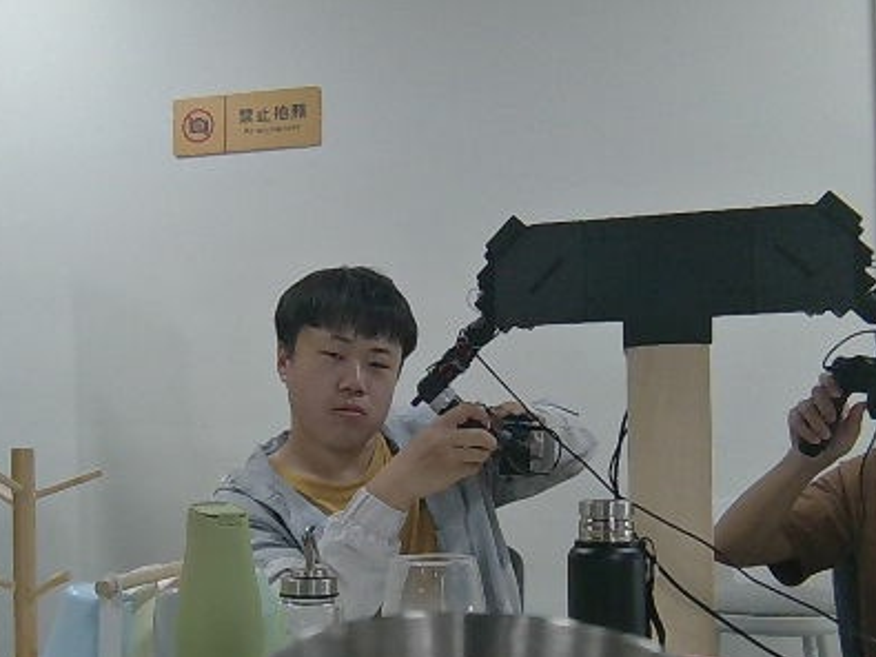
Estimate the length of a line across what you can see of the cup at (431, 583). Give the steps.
Actual size ≈ 6.6 cm
Edges: (386, 585), (479, 582)
Size in pixels = √((479 - 386)² + (585 - 582)²) = 93 px
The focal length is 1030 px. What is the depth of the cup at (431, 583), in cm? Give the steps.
Depth = focal length × actual size / size in pixels = 1030 × 6.6 / 93 = 73.1 cm
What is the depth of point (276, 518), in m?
1.522
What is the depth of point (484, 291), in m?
1.255
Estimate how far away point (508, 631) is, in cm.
27.4
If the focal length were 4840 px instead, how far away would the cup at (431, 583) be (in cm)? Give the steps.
Depth = focal length × actual size / size in pixels = 4840 × 6.6 / 93 = 343.5 cm
